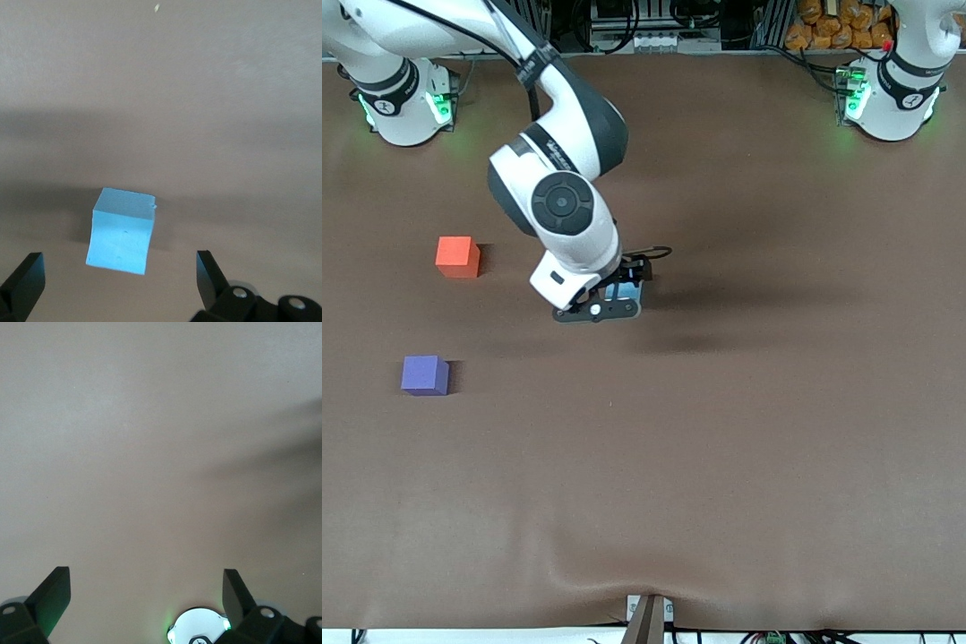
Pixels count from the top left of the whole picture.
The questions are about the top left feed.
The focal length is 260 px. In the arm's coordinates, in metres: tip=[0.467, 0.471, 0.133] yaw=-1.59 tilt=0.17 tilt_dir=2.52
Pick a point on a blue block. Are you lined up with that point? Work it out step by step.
Blue block: pixel (121, 231)
Spot straight below the gripper: (138, 186)
Offset right in the image ≈ -0.010 m
Offset up in the image ≈ -0.020 m
Image right, in the arm's axes = (cos(yaw), sin(yaw)) = (cos(-1.59), sin(-1.59)) = (-0.019, -1.000)
Image up, in the arm's axes = (-sin(yaw), cos(yaw)) = (1.000, -0.019)
Move = offset right · image right + offset up · image up = -0.010 · (-0.019, -1.000) + (-0.020) · (1.000, -0.019) = (-0.020, 0.010) m
Goal = tip + move = (0.467, 0.471) + (-0.020, 0.010) = (0.447, 0.481) m
Distance to move = √((-0.020)² + 0.010²) = 0.022 m
Lined up (within 0.02 m)? 0.022 ≥ 0.02, so no
